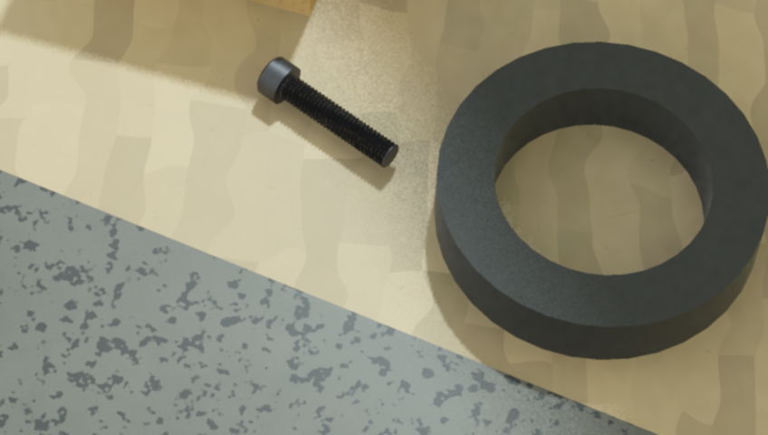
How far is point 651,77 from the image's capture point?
88.6 cm

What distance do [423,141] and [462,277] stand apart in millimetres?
63

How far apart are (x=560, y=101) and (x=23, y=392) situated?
0.215 m

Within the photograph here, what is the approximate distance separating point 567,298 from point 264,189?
12.1 cm

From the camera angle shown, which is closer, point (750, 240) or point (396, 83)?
point (750, 240)

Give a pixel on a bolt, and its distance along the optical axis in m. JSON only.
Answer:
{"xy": [323, 111], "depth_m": 0.890}

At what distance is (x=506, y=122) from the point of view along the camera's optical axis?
2.870ft

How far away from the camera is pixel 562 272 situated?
84.5cm

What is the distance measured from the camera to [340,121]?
0.888 m

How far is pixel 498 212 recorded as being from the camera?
0.856 m

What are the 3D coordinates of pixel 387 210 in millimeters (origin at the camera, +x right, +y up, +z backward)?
(1, 2, -883)

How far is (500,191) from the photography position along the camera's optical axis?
88.8 centimetres

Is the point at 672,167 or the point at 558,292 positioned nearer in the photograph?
the point at 558,292

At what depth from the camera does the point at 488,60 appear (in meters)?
0.917

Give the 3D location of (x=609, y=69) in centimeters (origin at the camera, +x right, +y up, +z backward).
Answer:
(8.1, 5.3, -88.7)

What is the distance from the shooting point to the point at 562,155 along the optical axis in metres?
0.897

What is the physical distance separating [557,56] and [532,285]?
0.309 feet
